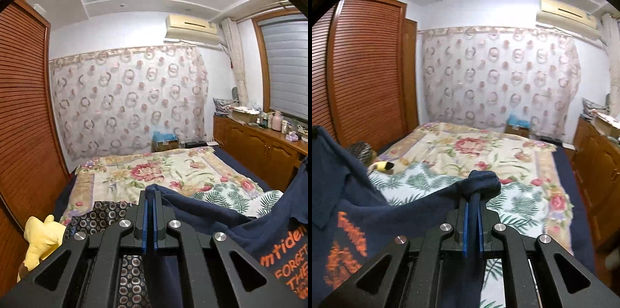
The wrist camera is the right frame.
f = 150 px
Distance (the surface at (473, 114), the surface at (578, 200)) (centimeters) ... 177.8
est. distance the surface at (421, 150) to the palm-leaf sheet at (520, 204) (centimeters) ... 78.4
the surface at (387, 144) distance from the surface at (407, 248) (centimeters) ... 132.8
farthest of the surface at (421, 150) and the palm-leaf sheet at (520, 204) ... surface at (421, 150)
